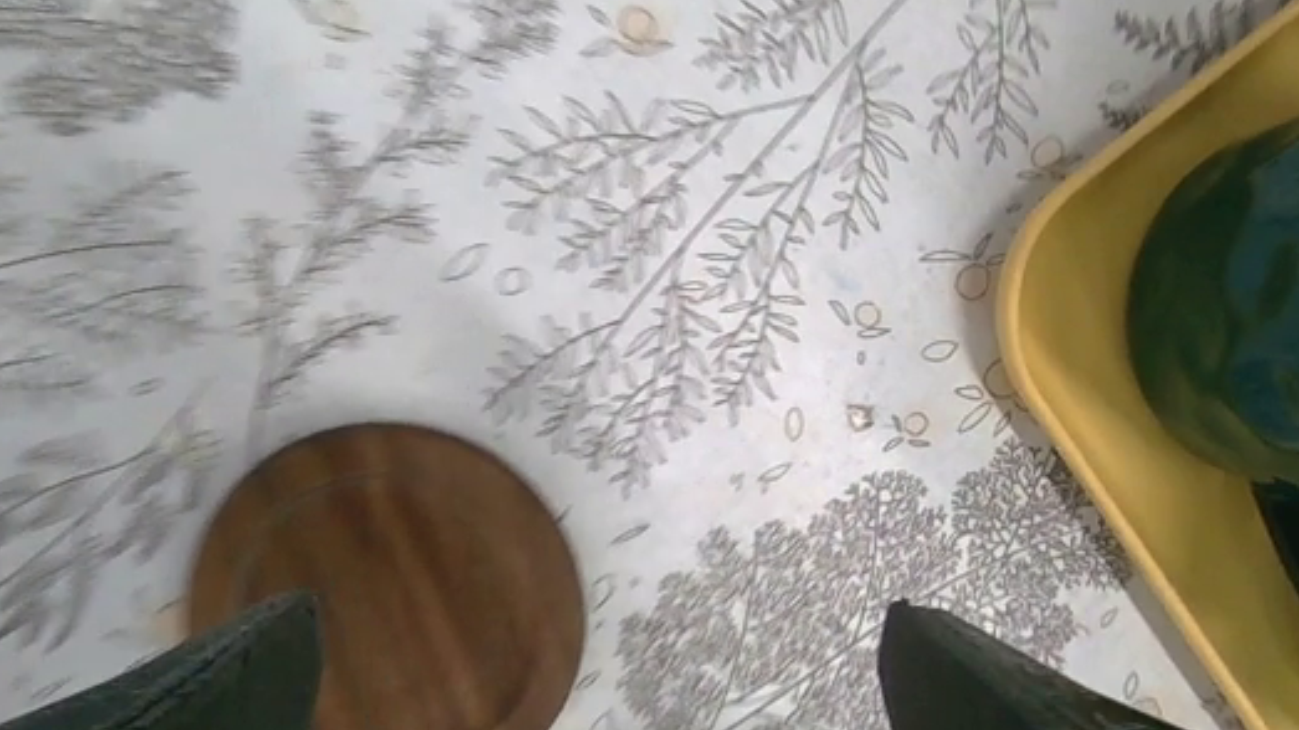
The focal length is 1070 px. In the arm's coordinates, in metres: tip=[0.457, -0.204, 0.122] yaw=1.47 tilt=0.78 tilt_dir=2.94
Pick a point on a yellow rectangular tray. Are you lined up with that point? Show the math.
Yellow rectangular tray: at (1096, 386)
Where the gripper would land, going straight down: (563, 537)
Gap right in the image ≈ 0.126 m
Gap up in the image ≈ 0.035 m
Image right, in the arm's axes = (cos(yaw), sin(yaw)) = (cos(1.47), sin(1.47)) = (0.101, 0.995)
Image up, in the arm's axes = (-sin(yaw), cos(yaw)) = (-0.995, 0.101)
Move = gap right * image right + gap up * image up = 0.126 * (0.101, 0.995) + 0.035 * (-0.995, 0.101) = (-0.022, 0.129) m
Goal = tip + move = (0.457, -0.204) + (-0.022, 0.129) = (0.435, -0.075) m
Length of the move = sqrt((-0.022)^2 + 0.129^2) = 0.131 m
Lined up (within 0.02 m)? 0.131 >= 0.02, so no
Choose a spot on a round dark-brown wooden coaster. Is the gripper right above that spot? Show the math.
Round dark-brown wooden coaster: at (401, 612)
Where the gripper would land, going straight down: (563, 537)
Gap right in the image ≈ -0.037 m
Gap up in the image ≈ -0.017 m
Image right, in the arm's axes = (cos(yaw), sin(yaw)) = (cos(1.47), sin(1.47)) = (0.101, 0.995)
Image up, in the arm's axes = (-sin(yaw), cos(yaw)) = (-0.995, 0.101)
Move = gap right * image right + gap up * image up = -0.037 * (0.101, 0.995) + (-0.017) * (-0.995, 0.101) = (0.013, -0.039) m
Goal = tip + move = (0.457, -0.204) + (0.013, -0.039) = (0.470, -0.243) m
Length of the move = sqrt(0.013^2 + (-0.039)^2) = 0.041 m
Lined up (within 0.02 m)? 0.041 >= 0.02, so no
